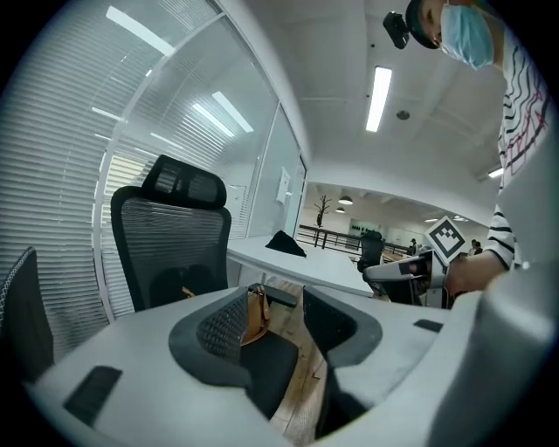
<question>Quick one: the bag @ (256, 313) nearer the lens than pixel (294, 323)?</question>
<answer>Yes</answer>
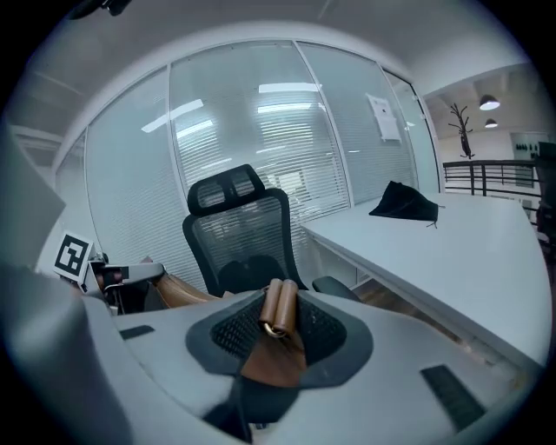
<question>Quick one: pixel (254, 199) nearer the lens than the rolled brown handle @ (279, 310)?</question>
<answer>No</answer>
